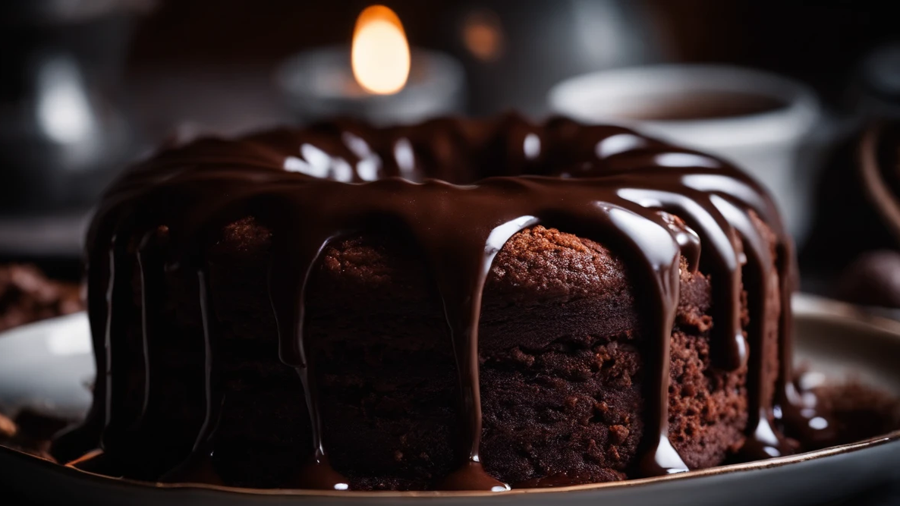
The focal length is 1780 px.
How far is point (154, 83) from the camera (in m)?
0.910
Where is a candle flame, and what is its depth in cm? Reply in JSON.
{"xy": [380, 51], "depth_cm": 71.7}
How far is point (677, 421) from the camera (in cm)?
46.7
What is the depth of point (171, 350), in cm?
47.1
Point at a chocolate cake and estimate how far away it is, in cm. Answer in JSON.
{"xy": [437, 309], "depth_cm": 44.2}
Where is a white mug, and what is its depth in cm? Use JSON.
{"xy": [727, 133], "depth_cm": 66.1}
